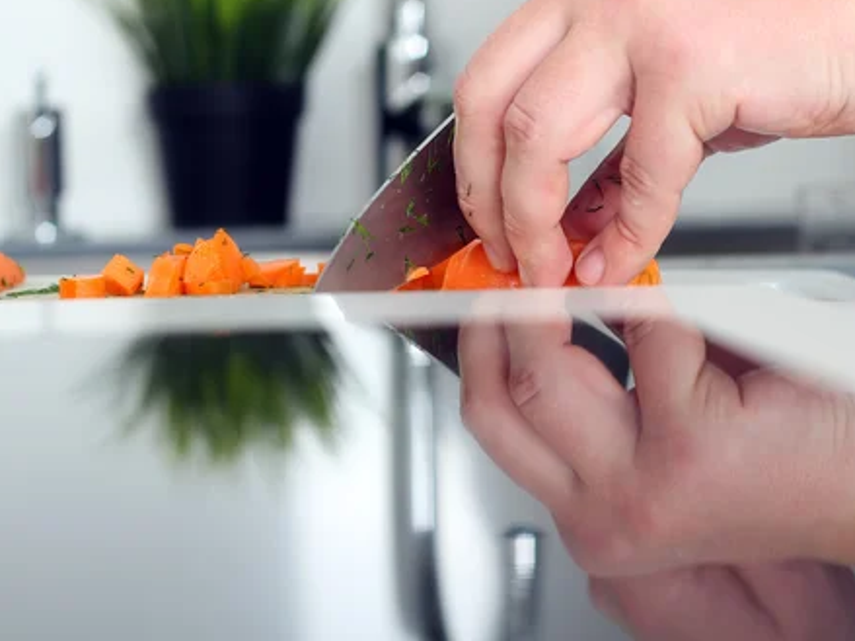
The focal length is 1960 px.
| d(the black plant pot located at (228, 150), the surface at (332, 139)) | 0.18 m |
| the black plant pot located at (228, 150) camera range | 1.49 m |
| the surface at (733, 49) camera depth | 0.63 m |
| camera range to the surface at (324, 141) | 1.65 m |
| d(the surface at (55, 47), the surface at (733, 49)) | 1.06 m |
